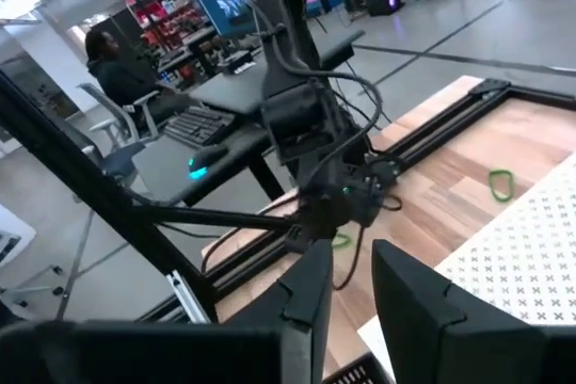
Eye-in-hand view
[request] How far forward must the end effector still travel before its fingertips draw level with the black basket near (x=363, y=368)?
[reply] 20.0 centimeters or so.
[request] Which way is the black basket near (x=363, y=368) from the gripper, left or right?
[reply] My answer: right.
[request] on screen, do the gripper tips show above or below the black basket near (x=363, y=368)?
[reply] The gripper tips appear above the black basket near (x=363, y=368) in the photo.
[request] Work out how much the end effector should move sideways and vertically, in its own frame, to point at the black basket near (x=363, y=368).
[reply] Move 3.9 centimeters right and 26.6 centimeters down.
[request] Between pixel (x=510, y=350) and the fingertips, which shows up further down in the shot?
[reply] In the shot, pixel (x=510, y=350) appears further down.
